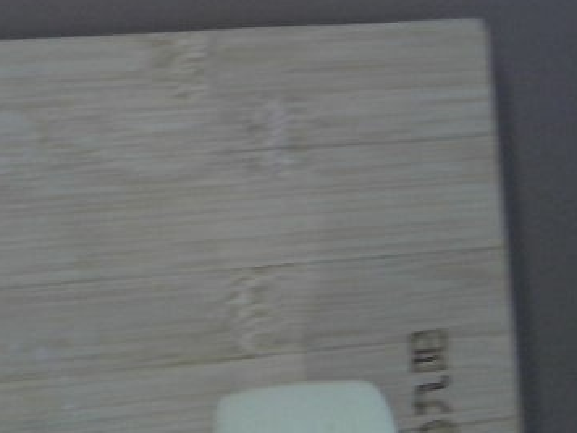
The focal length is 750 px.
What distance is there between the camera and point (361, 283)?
20.6cm

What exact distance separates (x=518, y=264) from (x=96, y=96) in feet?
0.428

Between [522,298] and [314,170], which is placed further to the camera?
[522,298]

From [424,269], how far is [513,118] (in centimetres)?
5.7

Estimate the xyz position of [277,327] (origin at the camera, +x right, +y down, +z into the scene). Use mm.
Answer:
(-3, 29, 202)

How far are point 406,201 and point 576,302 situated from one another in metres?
0.063

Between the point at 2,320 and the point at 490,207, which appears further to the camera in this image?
the point at 490,207

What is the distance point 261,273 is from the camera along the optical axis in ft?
0.662

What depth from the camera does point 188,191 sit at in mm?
200

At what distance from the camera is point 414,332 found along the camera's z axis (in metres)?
0.208

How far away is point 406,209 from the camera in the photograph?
20.9cm

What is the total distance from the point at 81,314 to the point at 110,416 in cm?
2.7

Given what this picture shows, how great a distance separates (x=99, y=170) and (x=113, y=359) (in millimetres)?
49

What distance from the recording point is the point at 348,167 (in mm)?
207

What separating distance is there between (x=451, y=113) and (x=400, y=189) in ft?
0.088

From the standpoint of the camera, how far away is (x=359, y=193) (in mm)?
207

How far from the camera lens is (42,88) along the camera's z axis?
0.195m

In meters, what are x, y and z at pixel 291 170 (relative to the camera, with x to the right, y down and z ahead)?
(0.001, -0.013, 0.204)

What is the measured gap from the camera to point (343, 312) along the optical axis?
205mm

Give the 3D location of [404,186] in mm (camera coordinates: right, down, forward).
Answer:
(32, -8, 210)

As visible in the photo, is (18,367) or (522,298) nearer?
(18,367)
